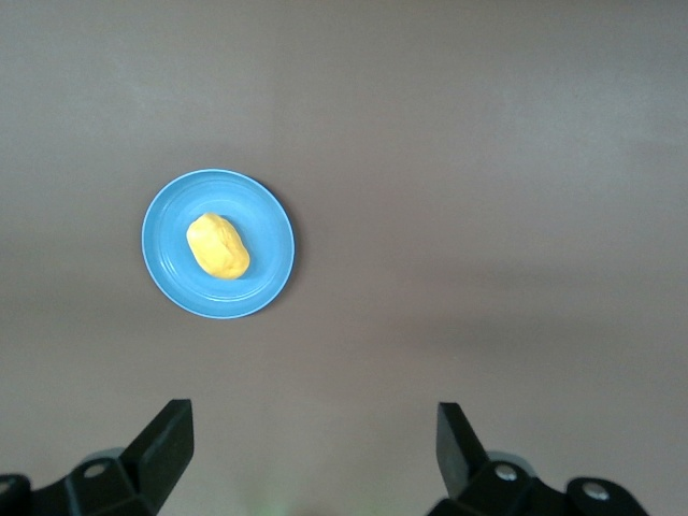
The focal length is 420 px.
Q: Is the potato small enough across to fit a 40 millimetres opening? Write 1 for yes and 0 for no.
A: 0
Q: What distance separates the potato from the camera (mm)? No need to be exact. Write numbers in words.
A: five hundred fourteen millimetres
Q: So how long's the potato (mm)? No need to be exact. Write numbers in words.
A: eighty-seven millimetres
